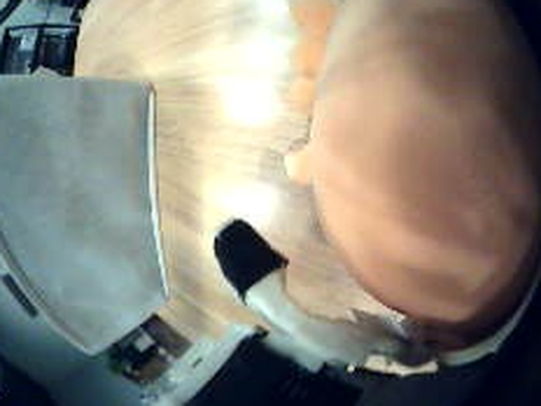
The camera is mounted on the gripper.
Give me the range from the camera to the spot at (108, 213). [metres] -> About 0.112 metres from the camera.
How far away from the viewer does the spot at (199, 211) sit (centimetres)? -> The camera is 14.1 centimetres from the spot at (199, 211).
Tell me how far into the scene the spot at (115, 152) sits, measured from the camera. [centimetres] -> Its depth is about 10.1 centimetres.
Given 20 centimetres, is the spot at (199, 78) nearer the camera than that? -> yes
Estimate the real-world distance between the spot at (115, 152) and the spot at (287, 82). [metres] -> It comes to 0.137 metres.
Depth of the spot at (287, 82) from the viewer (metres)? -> 0.081 metres.
